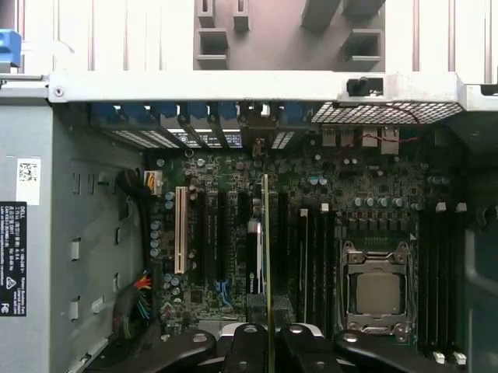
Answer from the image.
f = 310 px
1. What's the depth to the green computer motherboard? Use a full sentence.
As far as I can tell, the green computer motherboard is 314 millimetres from the camera.
